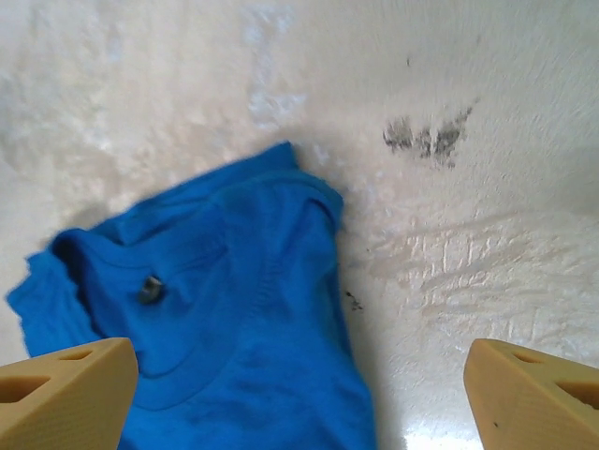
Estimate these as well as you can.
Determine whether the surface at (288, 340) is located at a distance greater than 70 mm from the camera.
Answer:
yes
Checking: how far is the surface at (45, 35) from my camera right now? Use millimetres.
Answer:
263
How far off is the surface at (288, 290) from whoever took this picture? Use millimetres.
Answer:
150
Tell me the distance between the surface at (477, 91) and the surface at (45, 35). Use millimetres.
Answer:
293
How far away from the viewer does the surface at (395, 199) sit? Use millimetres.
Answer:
149
